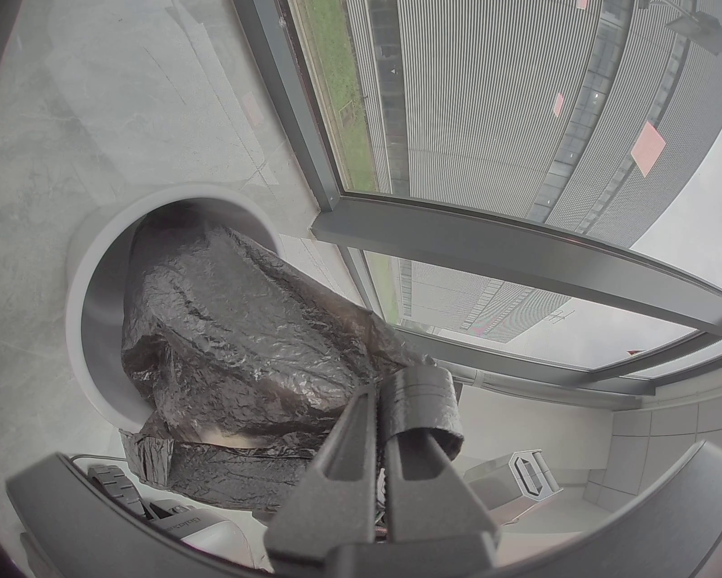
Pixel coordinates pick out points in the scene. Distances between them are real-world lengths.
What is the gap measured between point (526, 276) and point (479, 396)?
2.115 metres

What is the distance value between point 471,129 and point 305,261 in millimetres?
569

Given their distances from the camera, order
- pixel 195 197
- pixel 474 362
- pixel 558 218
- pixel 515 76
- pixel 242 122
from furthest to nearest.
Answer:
pixel 474 362 > pixel 558 218 > pixel 242 122 > pixel 515 76 > pixel 195 197

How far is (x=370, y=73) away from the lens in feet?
1.140

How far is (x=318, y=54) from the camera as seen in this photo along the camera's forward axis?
33.3 centimetres

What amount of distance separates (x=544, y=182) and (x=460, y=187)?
0.677 feet

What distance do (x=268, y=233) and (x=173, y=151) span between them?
9.89 inches

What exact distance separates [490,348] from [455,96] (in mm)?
1689

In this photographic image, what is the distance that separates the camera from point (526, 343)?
1383 millimetres

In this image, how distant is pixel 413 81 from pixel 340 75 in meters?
0.156

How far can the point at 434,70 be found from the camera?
0.997ft

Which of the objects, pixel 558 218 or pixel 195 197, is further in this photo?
pixel 558 218

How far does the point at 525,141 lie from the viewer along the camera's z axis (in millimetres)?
351

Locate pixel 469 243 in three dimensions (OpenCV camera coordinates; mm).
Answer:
(278, -112, 555)

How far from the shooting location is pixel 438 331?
1.595m

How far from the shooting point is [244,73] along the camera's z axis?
11.83 inches

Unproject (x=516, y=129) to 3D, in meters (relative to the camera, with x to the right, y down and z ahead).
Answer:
(0.305, -0.310, 0.339)

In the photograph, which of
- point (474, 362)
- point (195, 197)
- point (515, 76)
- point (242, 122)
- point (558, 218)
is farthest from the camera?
point (474, 362)

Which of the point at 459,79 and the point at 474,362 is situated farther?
the point at 474,362

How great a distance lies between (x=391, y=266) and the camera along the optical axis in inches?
41.01

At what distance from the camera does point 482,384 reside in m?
1.986

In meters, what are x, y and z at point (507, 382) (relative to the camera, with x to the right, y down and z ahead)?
(1.344, 0.898, 1.887)

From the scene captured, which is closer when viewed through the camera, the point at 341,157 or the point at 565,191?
the point at 565,191
